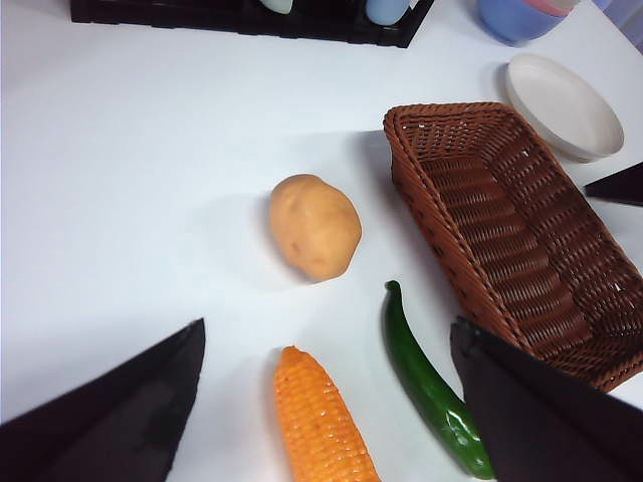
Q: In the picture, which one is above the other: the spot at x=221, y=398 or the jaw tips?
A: the jaw tips
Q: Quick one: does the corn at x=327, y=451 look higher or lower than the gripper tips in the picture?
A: lower
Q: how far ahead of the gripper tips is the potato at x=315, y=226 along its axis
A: 19.5 cm
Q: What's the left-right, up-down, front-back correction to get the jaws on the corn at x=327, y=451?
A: 0.1 cm left / 13.3 cm down / 8.9 cm forward
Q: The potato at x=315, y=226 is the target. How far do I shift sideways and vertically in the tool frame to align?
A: 0.9 cm left / 3.2 cm down
